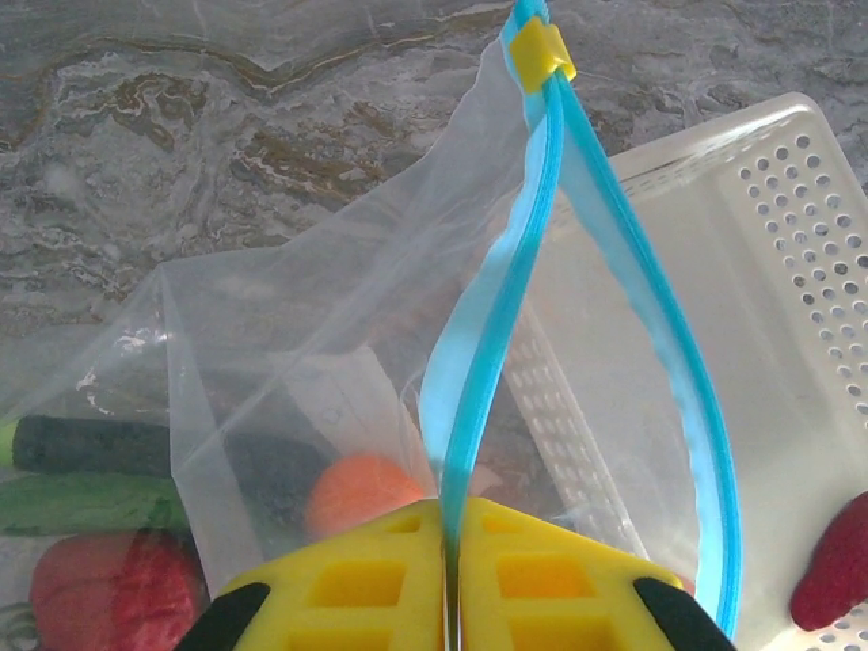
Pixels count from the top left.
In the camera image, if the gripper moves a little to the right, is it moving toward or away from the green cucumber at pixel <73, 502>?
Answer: away from
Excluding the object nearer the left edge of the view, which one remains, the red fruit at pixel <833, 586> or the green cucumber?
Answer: the red fruit
